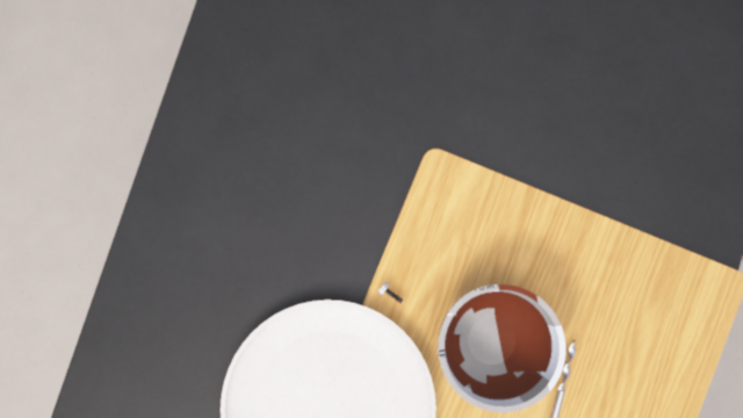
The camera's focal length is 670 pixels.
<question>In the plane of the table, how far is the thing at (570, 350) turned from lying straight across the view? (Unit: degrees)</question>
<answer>74 degrees</answer>
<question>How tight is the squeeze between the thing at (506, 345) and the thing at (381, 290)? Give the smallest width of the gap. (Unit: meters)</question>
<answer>0.04 meters</answer>
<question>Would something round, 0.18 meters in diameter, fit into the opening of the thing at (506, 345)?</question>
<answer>no</answer>
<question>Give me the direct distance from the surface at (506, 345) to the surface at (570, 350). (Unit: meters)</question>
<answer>0.05 meters</answer>
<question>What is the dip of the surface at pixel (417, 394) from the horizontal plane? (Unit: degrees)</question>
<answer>19 degrees</answer>
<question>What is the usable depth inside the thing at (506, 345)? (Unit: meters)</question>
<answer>0.05 meters</answer>
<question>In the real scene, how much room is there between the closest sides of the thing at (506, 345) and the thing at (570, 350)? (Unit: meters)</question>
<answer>0.03 meters</answer>
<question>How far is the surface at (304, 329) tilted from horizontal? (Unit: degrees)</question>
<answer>14 degrees</answer>
